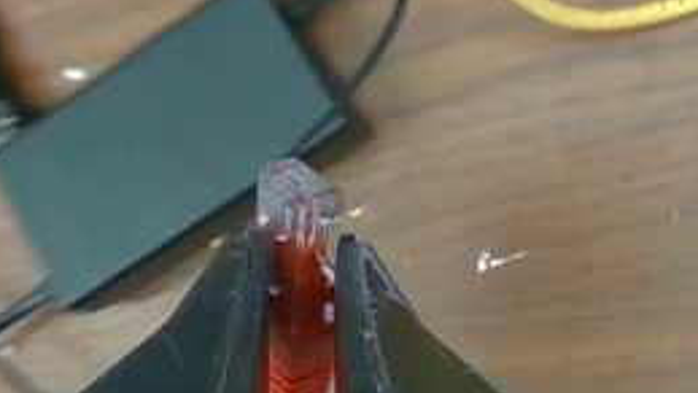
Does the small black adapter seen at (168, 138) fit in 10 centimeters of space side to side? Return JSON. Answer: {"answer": true}
